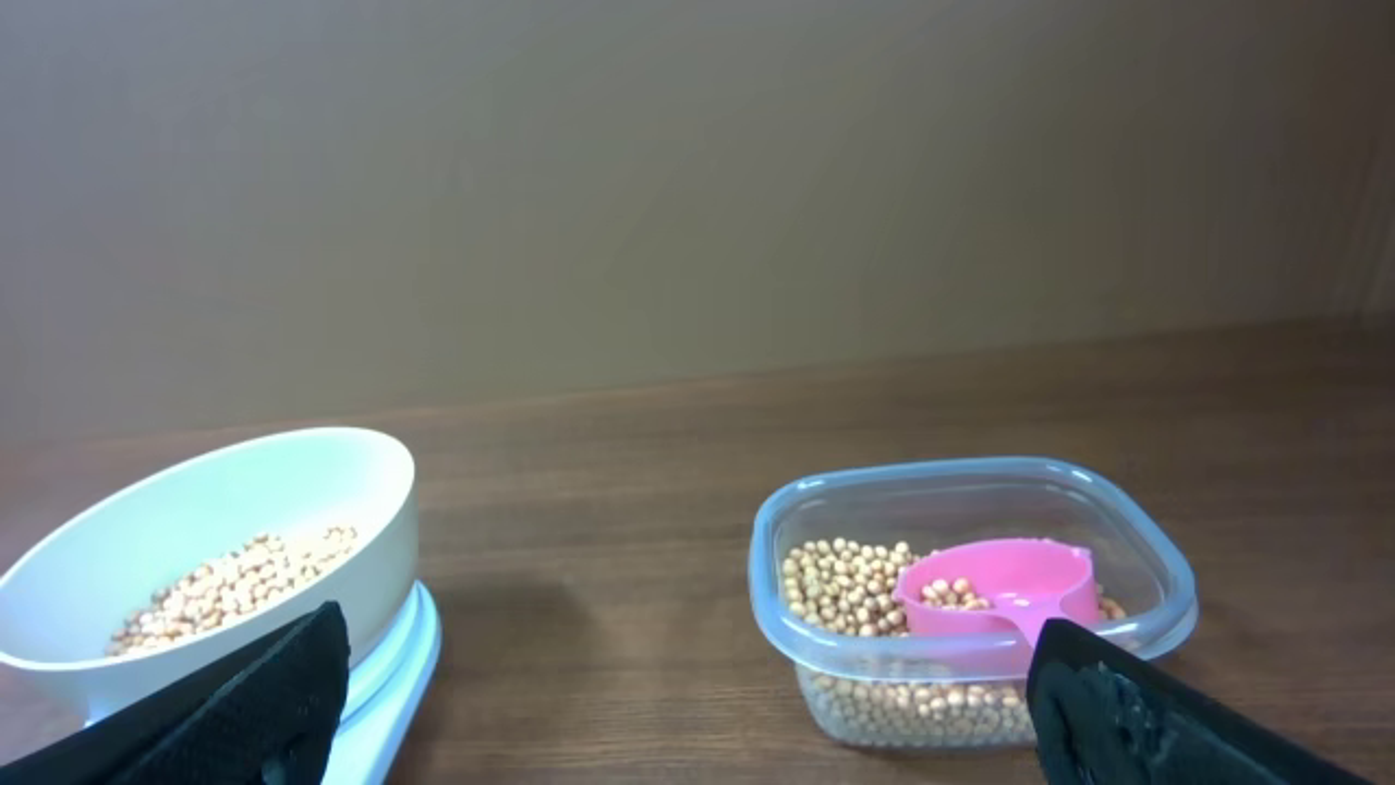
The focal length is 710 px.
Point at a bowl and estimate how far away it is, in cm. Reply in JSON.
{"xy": [301, 480], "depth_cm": 38.3}
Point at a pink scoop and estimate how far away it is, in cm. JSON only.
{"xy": [1029, 574], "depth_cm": 30.2}
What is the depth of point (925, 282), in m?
0.59
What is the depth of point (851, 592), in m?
0.32
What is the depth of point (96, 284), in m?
0.62
